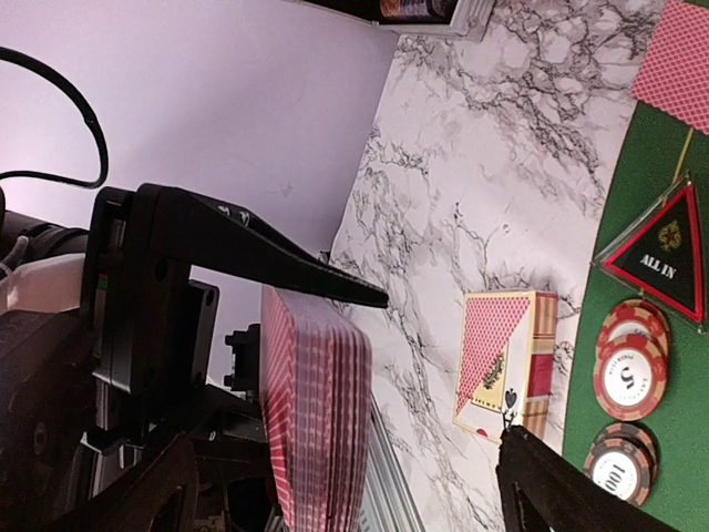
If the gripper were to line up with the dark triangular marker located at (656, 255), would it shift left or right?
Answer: right
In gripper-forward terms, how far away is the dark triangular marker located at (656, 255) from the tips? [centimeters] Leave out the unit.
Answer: 5.8
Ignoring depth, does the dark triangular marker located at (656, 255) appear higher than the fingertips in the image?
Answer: yes
